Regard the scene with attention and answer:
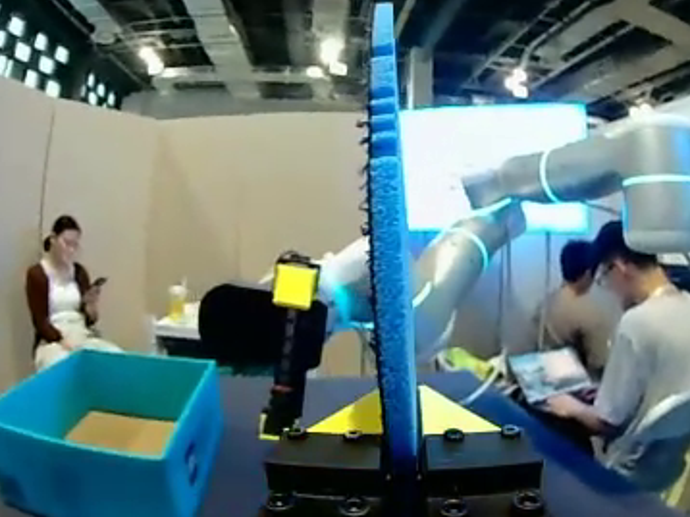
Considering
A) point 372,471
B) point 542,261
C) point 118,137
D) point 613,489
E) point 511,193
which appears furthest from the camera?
point 118,137

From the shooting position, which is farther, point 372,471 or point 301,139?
point 301,139

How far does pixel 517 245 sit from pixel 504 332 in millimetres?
516

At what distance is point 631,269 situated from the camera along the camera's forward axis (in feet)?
3.273

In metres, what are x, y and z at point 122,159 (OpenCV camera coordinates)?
(-1.479, -0.611, 2.334)

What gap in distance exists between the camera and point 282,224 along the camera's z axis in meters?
2.461

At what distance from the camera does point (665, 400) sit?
0.730m

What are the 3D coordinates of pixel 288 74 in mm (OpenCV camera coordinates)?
(-970, -2868, 5946)

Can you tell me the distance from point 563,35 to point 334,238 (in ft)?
14.881

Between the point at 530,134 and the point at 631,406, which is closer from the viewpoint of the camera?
the point at 631,406

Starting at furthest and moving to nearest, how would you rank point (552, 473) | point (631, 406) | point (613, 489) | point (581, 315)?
point (581, 315)
point (631, 406)
point (552, 473)
point (613, 489)

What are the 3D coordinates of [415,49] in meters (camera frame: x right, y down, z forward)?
(0.972, -3.105, 5.429)

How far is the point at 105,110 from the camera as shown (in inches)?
84.97

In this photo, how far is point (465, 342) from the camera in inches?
87.70

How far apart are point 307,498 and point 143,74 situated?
753.0 centimetres

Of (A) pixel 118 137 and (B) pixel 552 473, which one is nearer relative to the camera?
(B) pixel 552 473

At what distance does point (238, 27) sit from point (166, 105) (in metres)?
2.084

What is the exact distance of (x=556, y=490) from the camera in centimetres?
49.1

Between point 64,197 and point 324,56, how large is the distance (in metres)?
4.660

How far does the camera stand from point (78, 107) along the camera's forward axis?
1.984m

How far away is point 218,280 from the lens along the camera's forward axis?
8.261ft

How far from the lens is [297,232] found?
245.4 cm

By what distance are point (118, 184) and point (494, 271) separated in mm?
2384
